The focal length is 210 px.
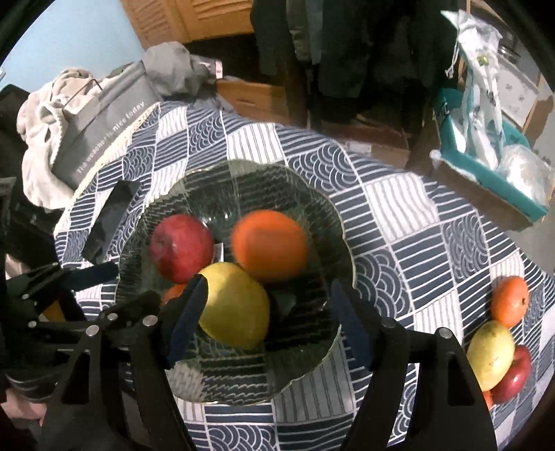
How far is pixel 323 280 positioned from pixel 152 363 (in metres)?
0.173

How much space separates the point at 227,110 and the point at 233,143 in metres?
0.592

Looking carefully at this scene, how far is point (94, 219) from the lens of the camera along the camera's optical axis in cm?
30.0

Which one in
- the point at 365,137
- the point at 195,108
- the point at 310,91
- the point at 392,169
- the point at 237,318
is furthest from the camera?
the point at 310,91

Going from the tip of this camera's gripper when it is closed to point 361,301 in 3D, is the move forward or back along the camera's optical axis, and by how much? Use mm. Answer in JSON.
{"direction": "back", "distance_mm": 44}

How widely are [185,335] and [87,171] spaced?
1.568 ft

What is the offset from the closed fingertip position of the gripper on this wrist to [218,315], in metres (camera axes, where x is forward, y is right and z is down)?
(0.019, -0.039, 0.032)

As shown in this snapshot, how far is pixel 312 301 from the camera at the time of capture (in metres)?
0.190

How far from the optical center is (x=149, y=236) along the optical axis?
25.4 cm

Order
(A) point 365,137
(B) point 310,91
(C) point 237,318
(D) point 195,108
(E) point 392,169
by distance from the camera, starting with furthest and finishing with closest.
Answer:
(B) point 310,91 → (A) point 365,137 → (D) point 195,108 → (E) point 392,169 → (C) point 237,318

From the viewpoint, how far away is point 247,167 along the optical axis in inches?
9.76

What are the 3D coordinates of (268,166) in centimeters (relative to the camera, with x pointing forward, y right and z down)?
(23.4, 0.0, -6.5)

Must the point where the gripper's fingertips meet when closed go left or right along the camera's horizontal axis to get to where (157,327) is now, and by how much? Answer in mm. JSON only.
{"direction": "left", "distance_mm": 44}

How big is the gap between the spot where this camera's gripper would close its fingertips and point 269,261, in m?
0.039

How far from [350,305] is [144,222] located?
254 mm

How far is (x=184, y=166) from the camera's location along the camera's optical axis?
0.305 meters

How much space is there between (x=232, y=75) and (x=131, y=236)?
2.565 feet

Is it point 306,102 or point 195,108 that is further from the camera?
point 306,102

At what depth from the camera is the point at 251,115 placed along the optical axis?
2.561 feet

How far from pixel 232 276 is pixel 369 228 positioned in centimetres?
14.2

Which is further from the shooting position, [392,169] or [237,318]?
[392,169]

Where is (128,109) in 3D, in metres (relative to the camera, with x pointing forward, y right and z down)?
(0.371, -0.331, -0.271)

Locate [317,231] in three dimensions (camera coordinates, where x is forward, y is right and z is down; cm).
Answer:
(20.9, 4.9, 0.8)

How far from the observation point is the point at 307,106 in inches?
27.93

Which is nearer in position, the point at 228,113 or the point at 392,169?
the point at 392,169

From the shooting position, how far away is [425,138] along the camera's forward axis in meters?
0.386

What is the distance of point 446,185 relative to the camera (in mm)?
320
